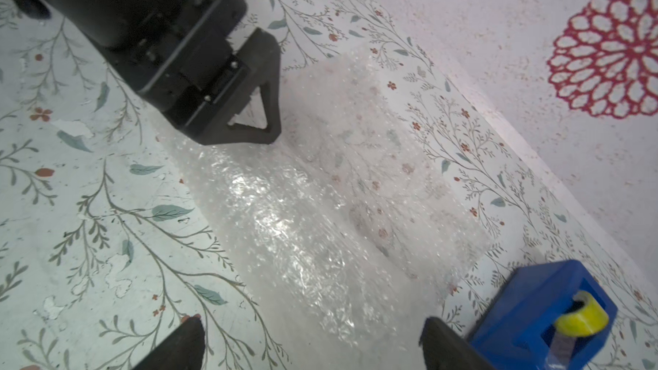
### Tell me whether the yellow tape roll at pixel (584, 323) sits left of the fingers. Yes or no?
no

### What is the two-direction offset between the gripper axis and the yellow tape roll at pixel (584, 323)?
right 242 millimetres, down 108 millimetres

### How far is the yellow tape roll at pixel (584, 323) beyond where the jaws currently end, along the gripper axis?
approximately 88 millimetres

